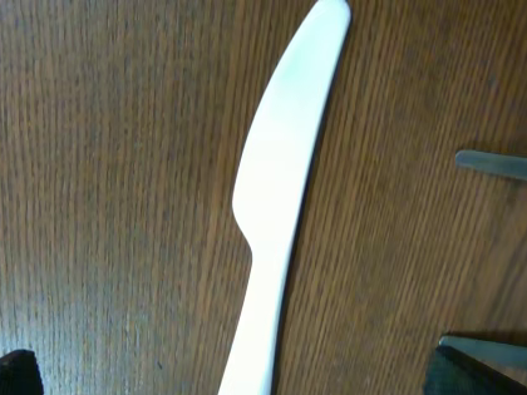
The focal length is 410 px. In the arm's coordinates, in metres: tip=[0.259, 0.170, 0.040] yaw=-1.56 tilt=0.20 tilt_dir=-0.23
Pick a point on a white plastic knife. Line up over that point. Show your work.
White plastic knife: pixel (271, 226)
Spot straight below the gripper: (226, 283)
Offset right in the picture ≈ 0.015 m
Offset up in the picture ≈ 0.022 m
Picture right, in the arm's axes = (cos(yaw), sin(yaw)) = (cos(-1.56), sin(-1.56)) = (0.011, -1.000)
Picture up, in the arm's axes = (-sin(yaw), cos(yaw)) = (1.000, 0.011)
Move = offset right × picture right + offset up × picture up = 0.015 × (0.011, -1.000) + 0.022 × (1.000, 0.011) = (0.022, -0.015) m
New position = tip + move = (0.259, 0.170) + (0.022, -0.015) = (0.281, 0.155) m
Distance to move = √(0.022² + (-0.015)²) = 0.027 m
Lined up already (within 0.02 m)? 0.027 ≥ 0.02, so no
